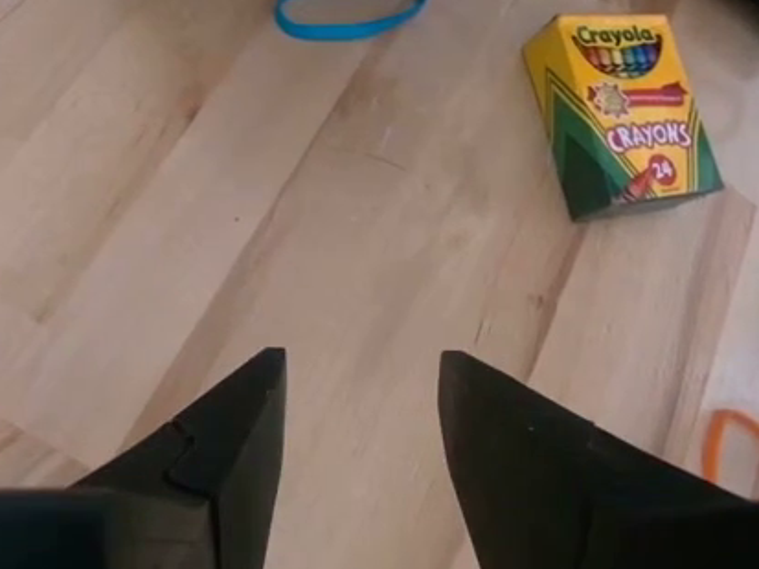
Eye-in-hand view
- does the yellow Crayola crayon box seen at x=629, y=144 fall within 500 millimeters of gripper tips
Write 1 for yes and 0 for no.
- 1
